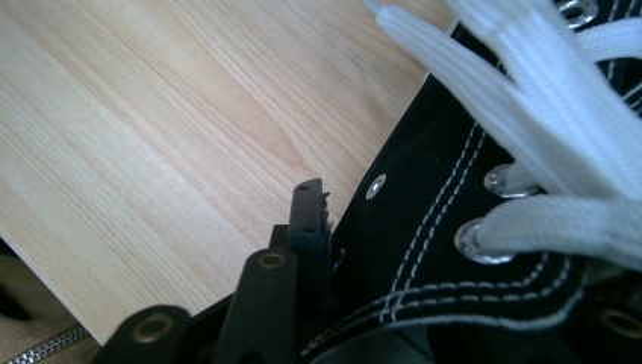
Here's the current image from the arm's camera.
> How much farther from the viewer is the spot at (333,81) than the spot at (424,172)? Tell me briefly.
Depth difference is 6.7 cm.
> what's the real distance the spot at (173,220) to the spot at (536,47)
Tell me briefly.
Roughly 14.1 cm.
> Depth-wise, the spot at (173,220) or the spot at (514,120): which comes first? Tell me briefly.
The spot at (514,120) is the nearer one.
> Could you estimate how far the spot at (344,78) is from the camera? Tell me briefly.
13.6 cm, roughly.
